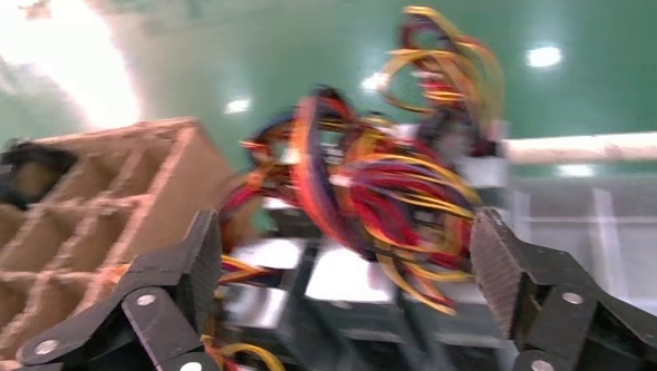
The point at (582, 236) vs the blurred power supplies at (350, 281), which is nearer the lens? blurred power supplies at (350, 281)
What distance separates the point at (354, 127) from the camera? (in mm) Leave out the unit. 382
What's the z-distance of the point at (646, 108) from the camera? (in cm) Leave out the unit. 52.8
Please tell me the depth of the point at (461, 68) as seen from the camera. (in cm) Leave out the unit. 42.6
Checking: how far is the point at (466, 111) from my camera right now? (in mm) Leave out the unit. 429
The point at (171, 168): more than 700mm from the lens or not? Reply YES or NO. NO
